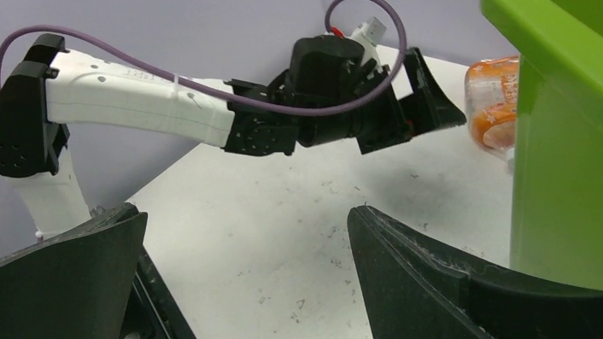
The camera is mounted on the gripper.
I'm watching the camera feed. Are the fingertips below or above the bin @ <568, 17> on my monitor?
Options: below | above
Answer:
below
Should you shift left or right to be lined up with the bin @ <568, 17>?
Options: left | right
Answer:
right
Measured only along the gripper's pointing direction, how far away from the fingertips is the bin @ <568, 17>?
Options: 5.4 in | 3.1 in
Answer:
3.1 in
